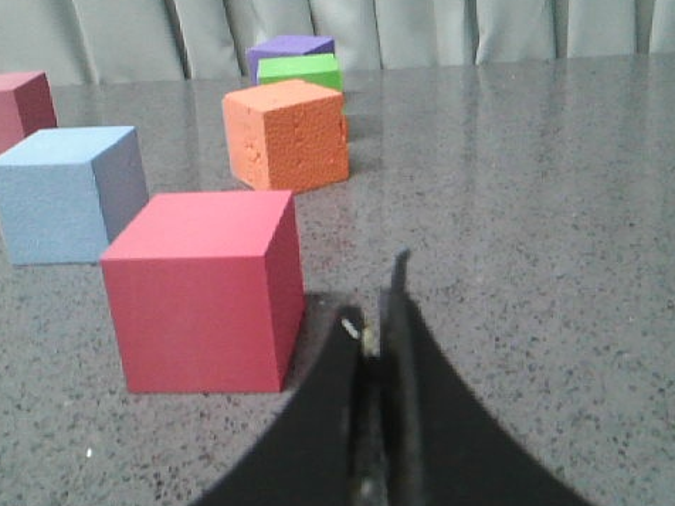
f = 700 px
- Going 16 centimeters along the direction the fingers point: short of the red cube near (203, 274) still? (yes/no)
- No
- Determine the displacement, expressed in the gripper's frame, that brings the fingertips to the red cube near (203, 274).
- 63 millimeters left; 56 millimeters down; 128 millimeters forward
